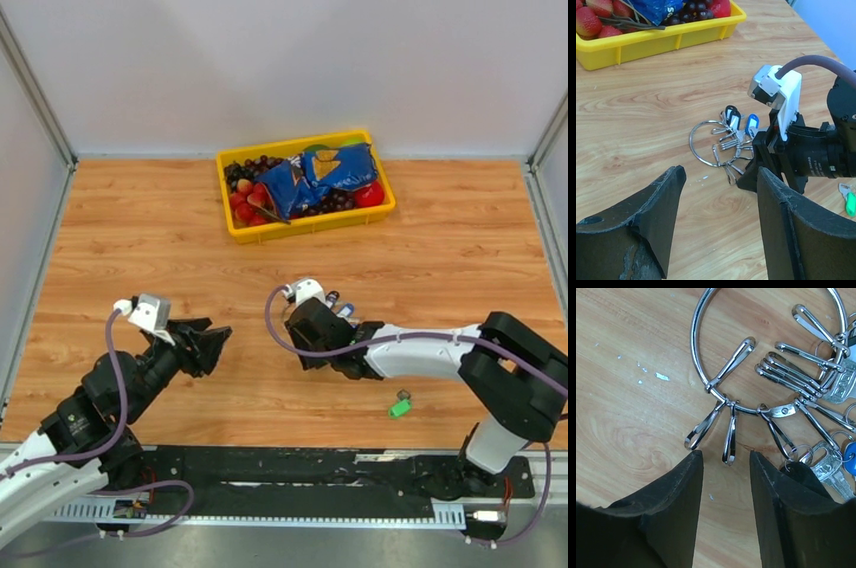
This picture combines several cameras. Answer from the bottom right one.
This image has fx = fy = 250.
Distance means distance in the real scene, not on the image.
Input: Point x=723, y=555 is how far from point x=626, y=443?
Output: 0.095 metres
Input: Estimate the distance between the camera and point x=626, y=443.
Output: 0.155 metres
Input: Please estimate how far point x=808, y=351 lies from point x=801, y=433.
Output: 0.047 metres
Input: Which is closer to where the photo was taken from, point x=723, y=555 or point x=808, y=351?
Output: Point x=808, y=351
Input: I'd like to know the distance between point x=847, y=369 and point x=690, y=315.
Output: 0.092 metres
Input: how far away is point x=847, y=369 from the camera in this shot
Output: 0.133 metres
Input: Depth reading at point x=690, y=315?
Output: 0.140 metres
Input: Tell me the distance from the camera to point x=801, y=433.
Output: 0.146 metres
